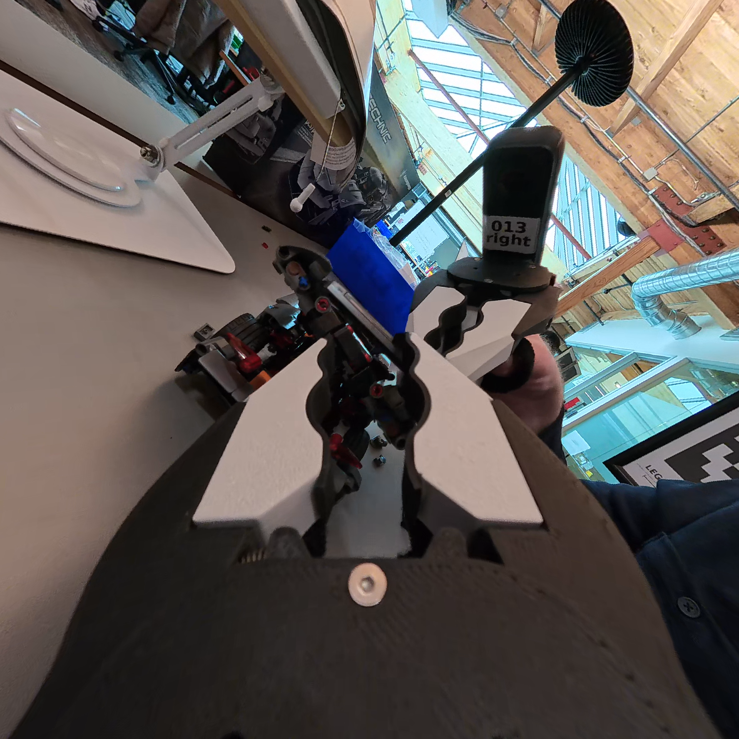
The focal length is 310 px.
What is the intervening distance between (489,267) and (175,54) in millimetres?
3807

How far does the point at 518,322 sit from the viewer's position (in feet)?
0.594

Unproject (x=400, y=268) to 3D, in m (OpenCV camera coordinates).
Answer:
(0.064, -0.205, 0.633)

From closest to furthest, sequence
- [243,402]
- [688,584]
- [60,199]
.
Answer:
[243,402]
[60,199]
[688,584]

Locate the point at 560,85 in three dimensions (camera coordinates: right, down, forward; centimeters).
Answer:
(81.5, -121.5, 132.6)

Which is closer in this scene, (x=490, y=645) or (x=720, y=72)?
(x=490, y=645)

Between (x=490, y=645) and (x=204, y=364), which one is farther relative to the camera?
(x=204, y=364)

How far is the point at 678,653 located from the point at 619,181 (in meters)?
4.652

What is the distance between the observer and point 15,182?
174 millimetres

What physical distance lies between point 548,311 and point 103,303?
26.0 cm

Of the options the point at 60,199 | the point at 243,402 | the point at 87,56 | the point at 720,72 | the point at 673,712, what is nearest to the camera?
the point at 673,712

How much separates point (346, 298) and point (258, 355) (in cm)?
6.5

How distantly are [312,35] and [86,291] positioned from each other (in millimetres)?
212

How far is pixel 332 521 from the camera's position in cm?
20.7

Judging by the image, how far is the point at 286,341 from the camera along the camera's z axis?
0.173 metres

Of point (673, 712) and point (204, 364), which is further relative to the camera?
point (204, 364)

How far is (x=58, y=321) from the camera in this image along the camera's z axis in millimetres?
150

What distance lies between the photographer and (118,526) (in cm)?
11.9

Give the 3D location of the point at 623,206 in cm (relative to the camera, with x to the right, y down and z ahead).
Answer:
(282.6, -180.8, 344.7)

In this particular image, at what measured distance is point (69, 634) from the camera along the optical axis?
0.155ft

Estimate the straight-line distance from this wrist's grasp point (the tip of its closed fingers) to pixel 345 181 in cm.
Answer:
31.8

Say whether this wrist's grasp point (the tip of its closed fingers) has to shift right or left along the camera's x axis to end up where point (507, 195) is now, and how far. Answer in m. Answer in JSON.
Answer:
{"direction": "right", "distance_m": 0.093}

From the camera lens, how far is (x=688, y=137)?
9.689 ft

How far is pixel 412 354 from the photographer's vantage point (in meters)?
0.119

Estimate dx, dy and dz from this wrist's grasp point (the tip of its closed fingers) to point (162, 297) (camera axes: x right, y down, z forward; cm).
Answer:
(-14.3, -3.4, 6.3)

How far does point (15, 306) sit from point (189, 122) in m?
3.700

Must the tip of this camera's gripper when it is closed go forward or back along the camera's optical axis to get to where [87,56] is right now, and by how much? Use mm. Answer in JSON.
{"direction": "forward", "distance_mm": 214}
